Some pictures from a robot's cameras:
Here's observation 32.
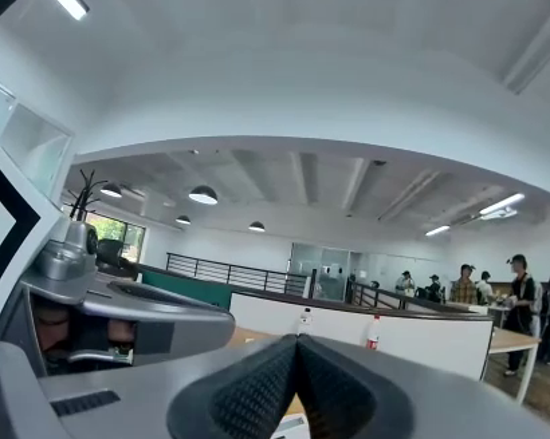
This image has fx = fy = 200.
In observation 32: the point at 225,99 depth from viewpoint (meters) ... 1.73
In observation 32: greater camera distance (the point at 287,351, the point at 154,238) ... point at 154,238
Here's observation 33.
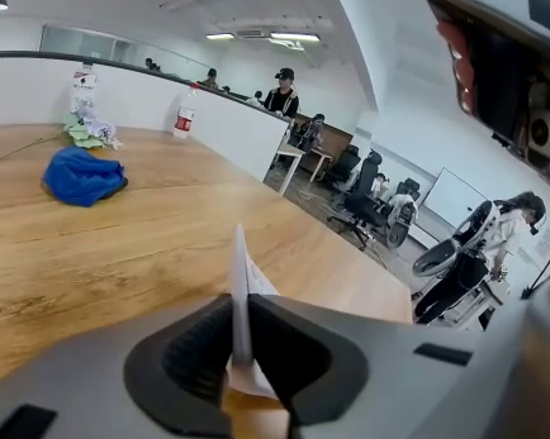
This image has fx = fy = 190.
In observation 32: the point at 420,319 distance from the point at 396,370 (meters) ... 1.30
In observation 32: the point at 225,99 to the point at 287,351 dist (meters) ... 2.07
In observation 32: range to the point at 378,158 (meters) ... 1.45
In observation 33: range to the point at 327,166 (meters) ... 4.54
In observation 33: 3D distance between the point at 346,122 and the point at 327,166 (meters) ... 1.15
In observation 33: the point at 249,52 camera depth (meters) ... 4.16
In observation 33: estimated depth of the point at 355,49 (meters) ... 1.72
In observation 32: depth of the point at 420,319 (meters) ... 0.93
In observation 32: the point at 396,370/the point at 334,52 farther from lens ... point at 334,52
